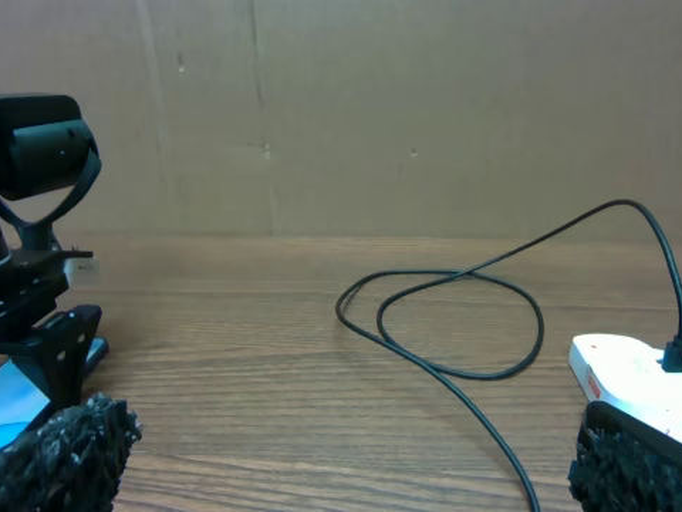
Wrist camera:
fingertip plane to the black plug: 16.9 centimeters
sideways offset of the black plug from fingertips: Right by 20.5 centimeters
